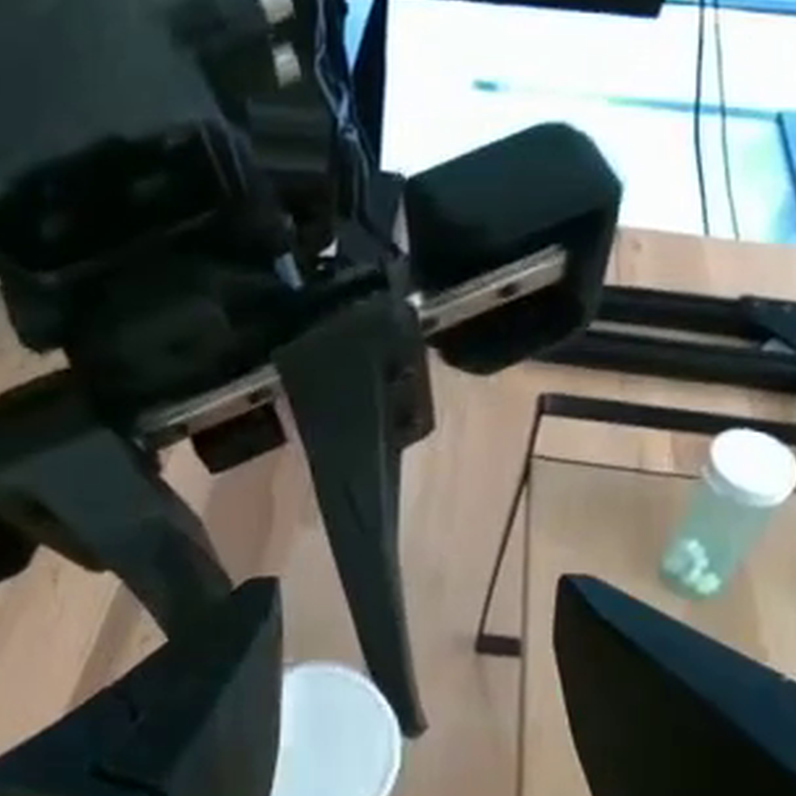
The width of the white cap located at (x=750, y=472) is 1 inch.
